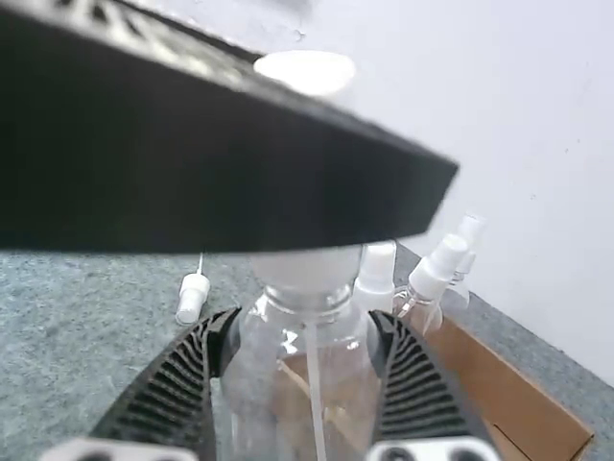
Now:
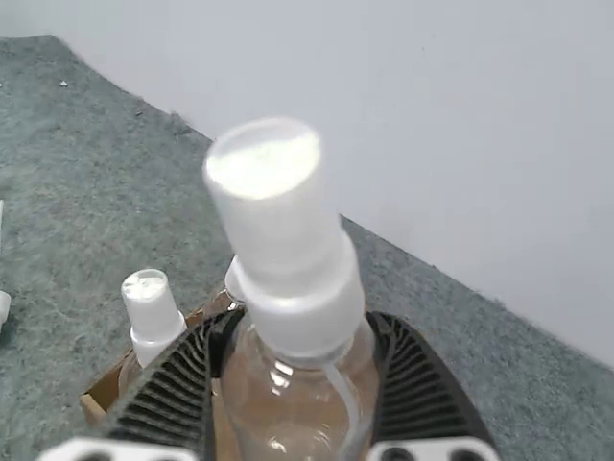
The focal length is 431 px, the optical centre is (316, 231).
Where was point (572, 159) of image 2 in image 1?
out of view
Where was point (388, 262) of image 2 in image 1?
[515, 337]
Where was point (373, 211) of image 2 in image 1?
[502, 288]
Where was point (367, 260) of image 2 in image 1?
[495, 332]
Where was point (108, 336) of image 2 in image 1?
hidden
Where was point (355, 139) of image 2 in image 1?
[492, 218]
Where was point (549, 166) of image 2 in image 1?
out of view
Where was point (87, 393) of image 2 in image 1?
hidden
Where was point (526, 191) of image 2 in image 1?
out of view
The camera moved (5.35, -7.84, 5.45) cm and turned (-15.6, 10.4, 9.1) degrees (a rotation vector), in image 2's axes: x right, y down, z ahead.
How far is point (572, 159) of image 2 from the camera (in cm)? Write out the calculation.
In image 1: out of view, so can't triangulate
Depth by eye ≈ 33.9 cm
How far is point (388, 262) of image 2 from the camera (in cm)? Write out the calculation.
In image 1: (515, 337)
Lens distortion: small
Without the rotation = (515, 337) rotated by (15.6, -10.4, -9.1) degrees = (428, 191)
Disparity in y = 191 - 262 = -71 px
Pixels from centre = 191 - 231 = -40 px
Depth = (focal length * move down - pixels from centre * move ahead) / disparity = (431 * (-7.84) - (-40) * 5.45) / (-71) = (-3379.04 - (-218)) / (-71) = -3161.04 / (-71) = 44.5 cm
